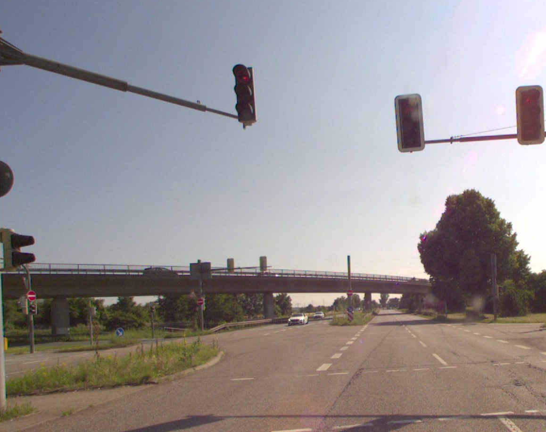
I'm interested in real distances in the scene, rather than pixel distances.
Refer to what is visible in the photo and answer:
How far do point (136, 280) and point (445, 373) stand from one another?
51.5m

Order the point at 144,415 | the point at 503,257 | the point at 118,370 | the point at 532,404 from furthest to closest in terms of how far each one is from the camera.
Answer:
the point at 503,257 → the point at 118,370 → the point at 144,415 → the point at 532,404

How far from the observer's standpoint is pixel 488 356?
39.8 ft

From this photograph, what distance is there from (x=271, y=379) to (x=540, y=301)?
71469 millimetres

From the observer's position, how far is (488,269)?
150 feet

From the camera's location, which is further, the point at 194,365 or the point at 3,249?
the point at 194,365

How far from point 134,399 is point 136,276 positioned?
162ft

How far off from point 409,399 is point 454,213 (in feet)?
152

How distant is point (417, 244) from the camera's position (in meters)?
51.5

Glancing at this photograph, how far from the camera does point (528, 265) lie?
4607 centimetres

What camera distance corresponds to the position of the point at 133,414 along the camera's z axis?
718 centimetres

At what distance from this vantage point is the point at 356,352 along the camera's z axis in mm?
15365

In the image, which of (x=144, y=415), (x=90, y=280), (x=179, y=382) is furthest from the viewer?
(x=90, y=280)

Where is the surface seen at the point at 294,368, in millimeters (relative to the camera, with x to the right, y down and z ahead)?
(538, 3906, 11813)

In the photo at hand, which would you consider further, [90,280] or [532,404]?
[90,280]

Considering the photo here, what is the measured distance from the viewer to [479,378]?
8418 millimetres

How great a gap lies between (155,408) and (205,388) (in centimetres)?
170

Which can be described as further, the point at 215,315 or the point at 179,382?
the point at 215,315

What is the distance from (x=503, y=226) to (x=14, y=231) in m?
47.8

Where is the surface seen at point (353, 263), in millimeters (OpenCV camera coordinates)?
(7482, 4153, 41893)

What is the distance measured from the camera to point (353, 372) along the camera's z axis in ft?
33.9

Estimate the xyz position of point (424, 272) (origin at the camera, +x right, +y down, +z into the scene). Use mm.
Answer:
(18285, 6345, 53276)

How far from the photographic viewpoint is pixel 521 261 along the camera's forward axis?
46206 millimetres
